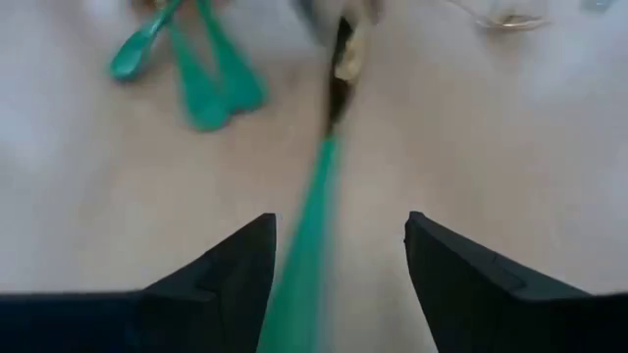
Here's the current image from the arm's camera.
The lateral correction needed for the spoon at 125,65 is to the left.
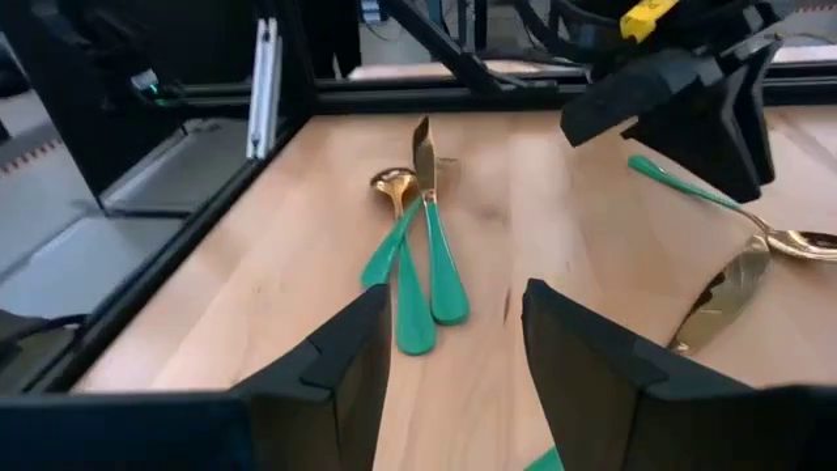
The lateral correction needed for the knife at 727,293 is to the right.
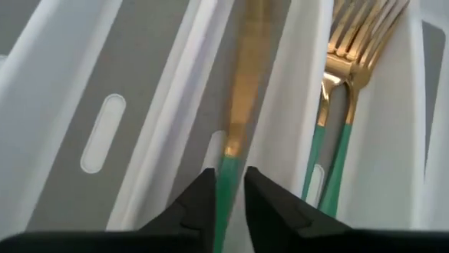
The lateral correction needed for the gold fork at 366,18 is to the right.
